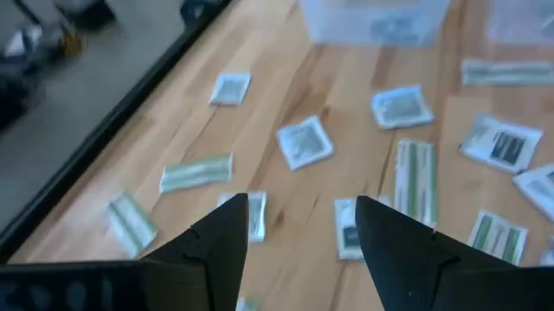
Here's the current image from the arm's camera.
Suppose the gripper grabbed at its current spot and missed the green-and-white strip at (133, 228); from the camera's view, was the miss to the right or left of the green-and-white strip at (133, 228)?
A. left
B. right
B. right
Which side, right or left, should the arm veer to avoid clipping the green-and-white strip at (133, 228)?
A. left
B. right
B. right
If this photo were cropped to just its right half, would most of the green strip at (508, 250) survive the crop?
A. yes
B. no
A. yes
